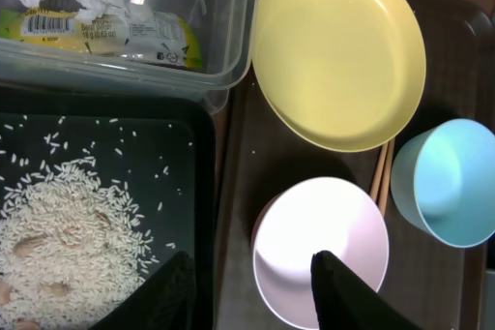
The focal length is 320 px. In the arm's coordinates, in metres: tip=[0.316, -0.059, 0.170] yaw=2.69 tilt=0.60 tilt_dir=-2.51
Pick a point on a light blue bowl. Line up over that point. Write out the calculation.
Light blue bowl: pixel (451, 169)
Where the gripper would land: (184, 209)
Offset right in the image ≈ 0.279 m
Offset up in the image ≈ 0.039 m
Image right, in the arm's axes = (cos(yaw), sin(yaw)) = (cos(2.69), sin(2.69)) = (-0.900, 0.436)
Image up, in the arm's axes = (-sin(yaw), cos(yaw)) = (-0.436, -0.900)
Move = offset right × image right + offset up × image up = 0.279 × (-0.900, 0.436) + 0.039 × (-0.436, -0.900) = (-0.268, 0.087) m
New position = tip + move = (0.316, -0.059) + (-0.268, 0.087) = (0.048, 0.028) m
Length of the move = √((-0.268)² + 0.087²) = 0.282 m
Lined up before moving (within 0.02 m)? 0.282 ≥ 0.02, so no
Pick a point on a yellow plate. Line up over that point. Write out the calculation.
Yellow plate: pixel (339, 64)
Where the gripper would land: (184, 209)
Offset right in the image ≈ 0.146 m
Offset up in the image ≈ 0.140 m
Image right, in the arm's axes = (cos(yaw), sin(yaw)) = (cos(2.69), sin(2.69)) = (-0.900, 0.436)
Image up, in the arm's axes = (-sin(yaw), cos(yaw)) = (-0.436, -0.900)
Move = offset right × image right + offset up × image up = 0.146 × (-0.900, 0.436) + 0.140 × (-0.436, -0.900) = (-0.192, -0.062) m
New position = tip + move = (0.316, -0.059) + (-0.192, -0.062) = (0.124, -0.121) m
Length of the move = √((-0.192)² + (-0.062)²) = 0.202 m
Lined up before moving (within 0.02 m)? 0.202 ≥ 0.02, so no
